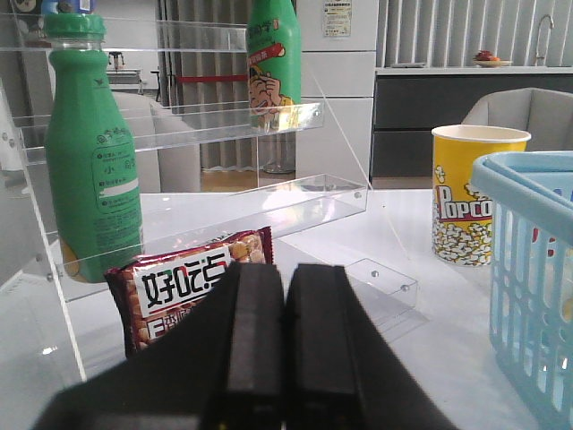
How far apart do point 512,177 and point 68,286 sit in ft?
1.13

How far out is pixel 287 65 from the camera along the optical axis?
49.6 cm

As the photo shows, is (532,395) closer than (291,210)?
Yes

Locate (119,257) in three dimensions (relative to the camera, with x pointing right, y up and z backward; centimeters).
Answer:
(-13.2, -4.9, -34.7)

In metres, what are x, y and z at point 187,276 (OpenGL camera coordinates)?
(-0.077, -0.063, -0.339)

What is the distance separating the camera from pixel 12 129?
0.34 m

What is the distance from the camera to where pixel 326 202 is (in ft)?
1.61

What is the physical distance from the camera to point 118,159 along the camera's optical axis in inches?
13.21

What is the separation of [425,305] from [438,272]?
8.9cm

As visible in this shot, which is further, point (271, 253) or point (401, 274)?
point (401, 274)

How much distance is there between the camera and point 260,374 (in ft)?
0.24

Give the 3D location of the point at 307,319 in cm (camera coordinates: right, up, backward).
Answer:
(0.4, -2.5, -8.7)

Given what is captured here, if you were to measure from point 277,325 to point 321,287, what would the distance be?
0.055ft

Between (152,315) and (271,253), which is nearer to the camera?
(152,315)

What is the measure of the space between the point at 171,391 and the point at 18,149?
1.140 ft

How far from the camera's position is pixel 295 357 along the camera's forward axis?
0.08 metres

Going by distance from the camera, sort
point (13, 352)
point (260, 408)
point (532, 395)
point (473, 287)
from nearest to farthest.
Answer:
point (260, 408)
point (532, 395)
point (13, 352)
point (473, 287)

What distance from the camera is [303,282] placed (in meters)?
0.10

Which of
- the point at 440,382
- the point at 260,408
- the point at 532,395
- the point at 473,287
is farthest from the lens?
the point at 473,287

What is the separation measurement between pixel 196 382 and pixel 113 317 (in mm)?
465

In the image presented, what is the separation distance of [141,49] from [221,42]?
110 millimetres

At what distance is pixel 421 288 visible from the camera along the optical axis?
0.54m

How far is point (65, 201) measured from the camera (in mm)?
335
